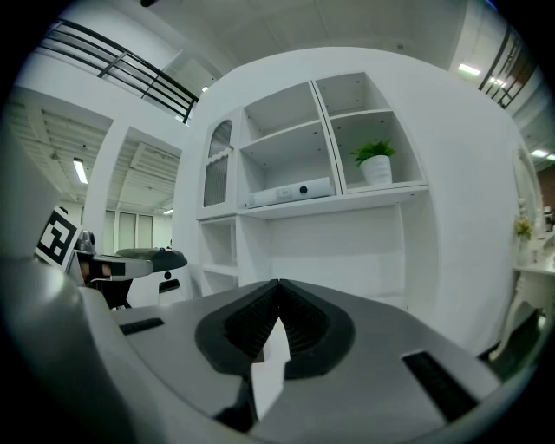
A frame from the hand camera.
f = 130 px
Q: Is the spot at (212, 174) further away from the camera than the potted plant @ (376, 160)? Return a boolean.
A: True
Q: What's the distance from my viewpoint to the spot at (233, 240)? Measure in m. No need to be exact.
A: 0.85
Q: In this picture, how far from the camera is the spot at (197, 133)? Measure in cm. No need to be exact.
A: 139
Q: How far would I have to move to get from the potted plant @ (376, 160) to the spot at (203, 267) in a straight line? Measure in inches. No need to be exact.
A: 35
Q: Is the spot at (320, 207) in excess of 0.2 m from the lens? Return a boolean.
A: True
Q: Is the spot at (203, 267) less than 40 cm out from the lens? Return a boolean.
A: False
